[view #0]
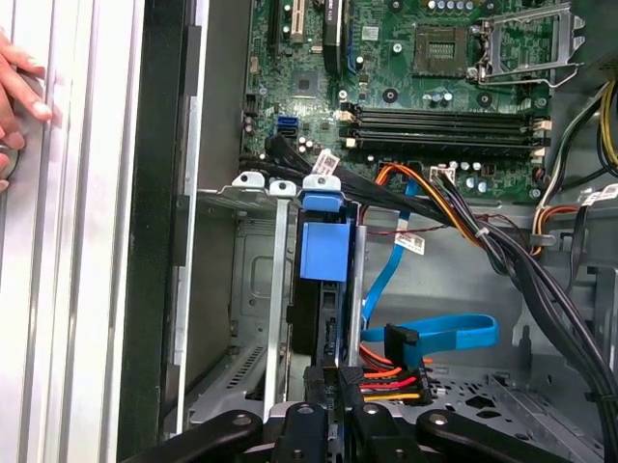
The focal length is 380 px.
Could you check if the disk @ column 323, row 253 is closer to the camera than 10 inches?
yep
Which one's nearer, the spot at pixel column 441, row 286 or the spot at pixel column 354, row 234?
the spot at pixel column 354, row 234
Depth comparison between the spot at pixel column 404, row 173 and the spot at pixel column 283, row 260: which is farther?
the spot at pixel column 404, row 173
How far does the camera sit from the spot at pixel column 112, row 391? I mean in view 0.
14.0 inches
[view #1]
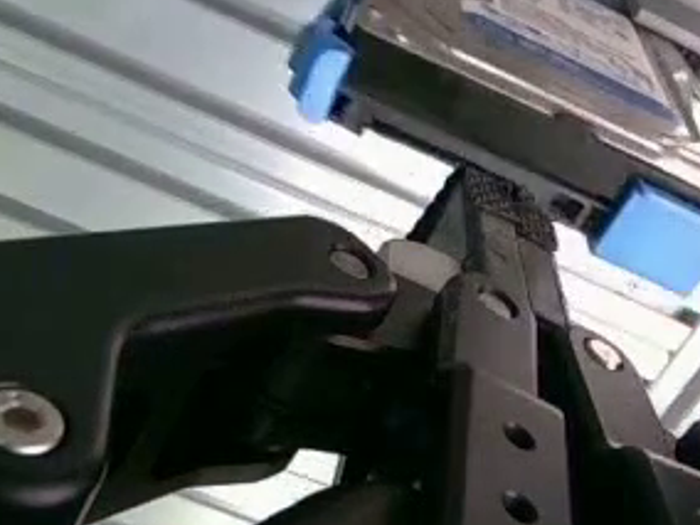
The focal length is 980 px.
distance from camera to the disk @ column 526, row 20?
9.8 inches
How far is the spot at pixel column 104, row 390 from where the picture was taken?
3.2 inches
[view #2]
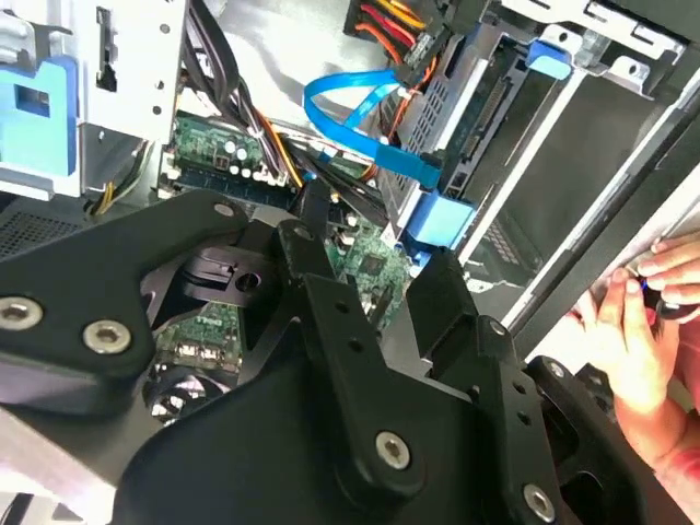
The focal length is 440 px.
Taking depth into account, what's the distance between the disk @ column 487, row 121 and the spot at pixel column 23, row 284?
7.2 inches
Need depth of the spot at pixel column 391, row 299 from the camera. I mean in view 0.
13.1 inches
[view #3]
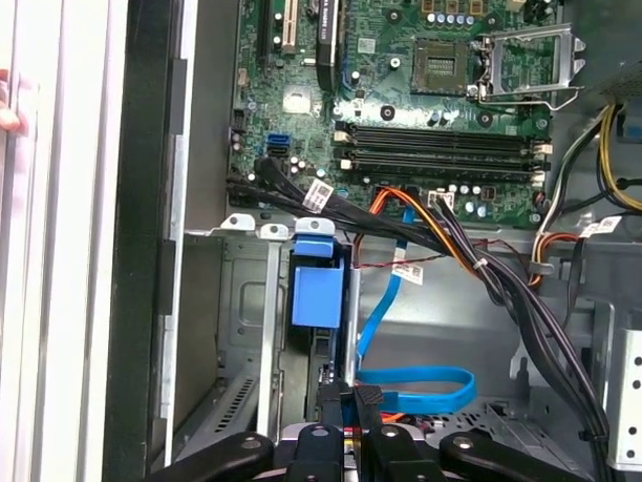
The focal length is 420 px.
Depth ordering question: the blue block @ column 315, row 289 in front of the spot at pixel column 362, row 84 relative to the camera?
yep
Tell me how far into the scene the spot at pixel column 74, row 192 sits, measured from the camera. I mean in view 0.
14.2 inches
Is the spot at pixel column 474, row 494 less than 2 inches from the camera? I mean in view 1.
nope
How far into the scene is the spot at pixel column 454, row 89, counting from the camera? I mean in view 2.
8.0 inches
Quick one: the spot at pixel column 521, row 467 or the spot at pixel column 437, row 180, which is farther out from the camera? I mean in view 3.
the spot at pixel column 437, row 180
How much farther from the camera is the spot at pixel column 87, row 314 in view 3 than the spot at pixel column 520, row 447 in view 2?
10.9 inches
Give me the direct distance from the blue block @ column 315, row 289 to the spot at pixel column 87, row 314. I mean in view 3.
10.4 inches
